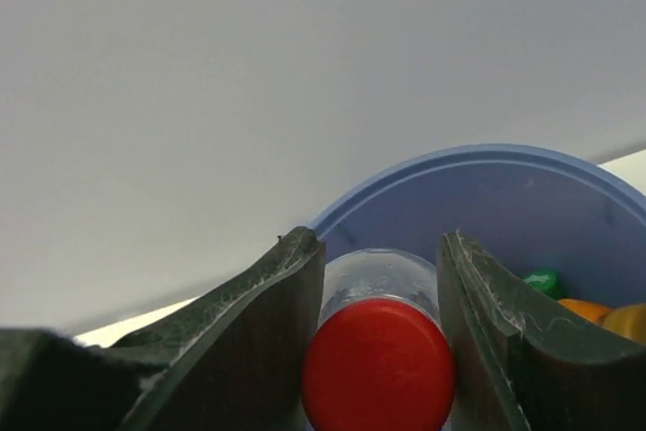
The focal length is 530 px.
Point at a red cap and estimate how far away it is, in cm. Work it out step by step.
Pixel: (377, 379)
Edges: (303, 379), (453, 379)
Size in the image = 453 - 303 = 150 px
Actual size ≈ 2.7 cm
Depth = focal length * actual size / size in the image = 530 * 2.7 / 150 = 9.5 cm
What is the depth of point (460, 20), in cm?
46.9
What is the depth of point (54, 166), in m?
0.546
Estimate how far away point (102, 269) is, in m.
0.677
